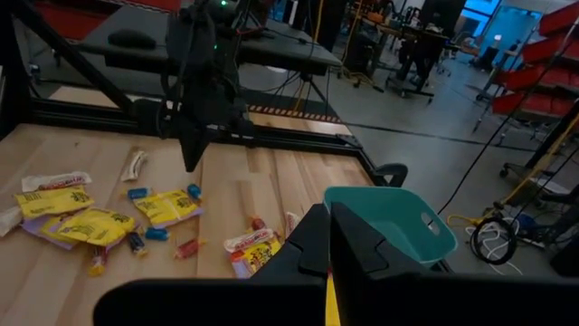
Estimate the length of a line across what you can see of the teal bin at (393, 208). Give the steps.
Real size: about 19.4 cm
Edge pixels: (344, 186), (454, 249)
Size in pixels = sqrt((454 - 344)^2 + (249 - 186)^2) = 127 px
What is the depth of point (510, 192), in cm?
275.0
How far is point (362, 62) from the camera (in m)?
4.701
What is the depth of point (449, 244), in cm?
46.4
